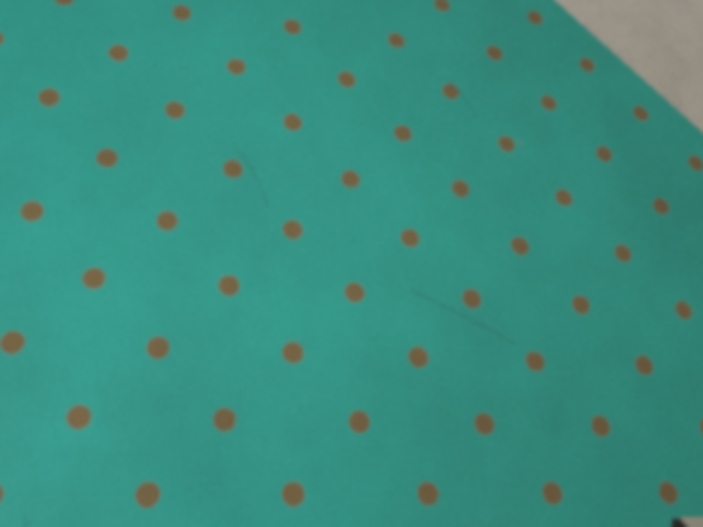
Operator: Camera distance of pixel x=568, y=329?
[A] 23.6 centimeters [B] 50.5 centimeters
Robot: A
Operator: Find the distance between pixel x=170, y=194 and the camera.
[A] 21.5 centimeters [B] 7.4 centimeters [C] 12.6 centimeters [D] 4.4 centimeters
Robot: A
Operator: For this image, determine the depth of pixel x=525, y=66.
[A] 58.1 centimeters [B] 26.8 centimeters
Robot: B
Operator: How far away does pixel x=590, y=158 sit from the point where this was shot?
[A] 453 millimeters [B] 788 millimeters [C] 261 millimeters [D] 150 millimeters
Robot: C
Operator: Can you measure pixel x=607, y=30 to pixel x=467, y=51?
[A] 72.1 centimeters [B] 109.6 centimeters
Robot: B
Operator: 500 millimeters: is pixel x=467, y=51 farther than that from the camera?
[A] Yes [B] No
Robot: B
